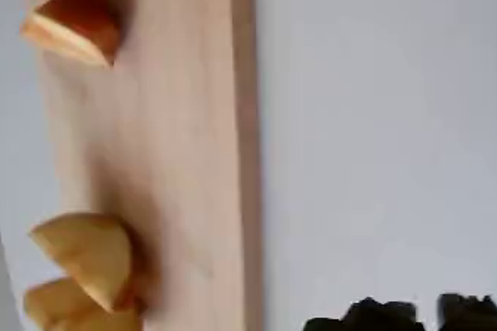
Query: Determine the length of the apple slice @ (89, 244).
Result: I'd say 4.8 centimetres.
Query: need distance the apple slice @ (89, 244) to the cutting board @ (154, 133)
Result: Around 7.4 centimetres, point to point.
